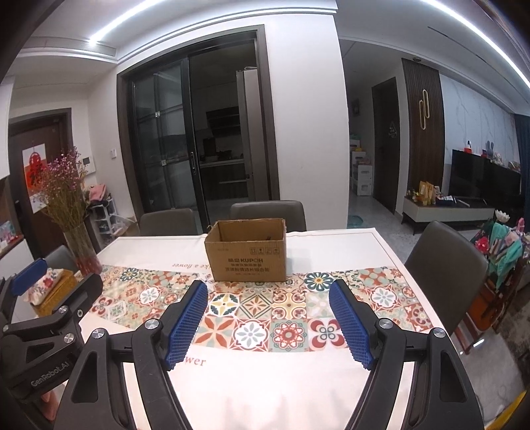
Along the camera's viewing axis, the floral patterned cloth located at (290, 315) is 48.5 centimetres out.
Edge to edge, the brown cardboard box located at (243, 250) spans 23.1 centimetres.
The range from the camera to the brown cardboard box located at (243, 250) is 56.2 centimetres.
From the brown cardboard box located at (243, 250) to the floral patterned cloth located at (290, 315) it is 21.7 centimetres.
